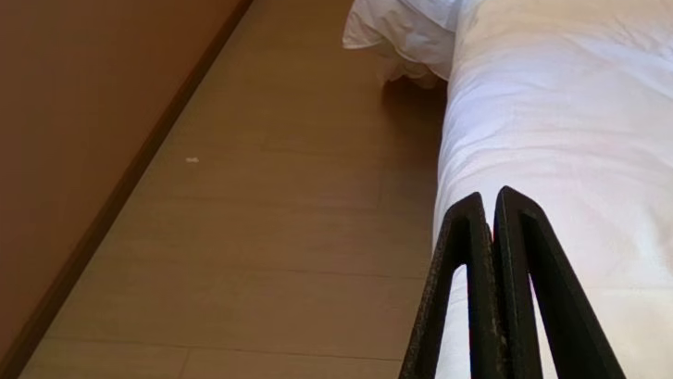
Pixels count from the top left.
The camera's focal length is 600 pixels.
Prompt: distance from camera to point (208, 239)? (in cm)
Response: 133.3

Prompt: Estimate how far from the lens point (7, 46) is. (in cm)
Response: 108.7

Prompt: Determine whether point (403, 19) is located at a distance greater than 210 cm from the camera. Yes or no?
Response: No.

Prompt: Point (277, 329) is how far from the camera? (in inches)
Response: 44.7

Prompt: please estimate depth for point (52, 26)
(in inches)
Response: 47.1

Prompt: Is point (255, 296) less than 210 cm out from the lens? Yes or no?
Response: Yes.

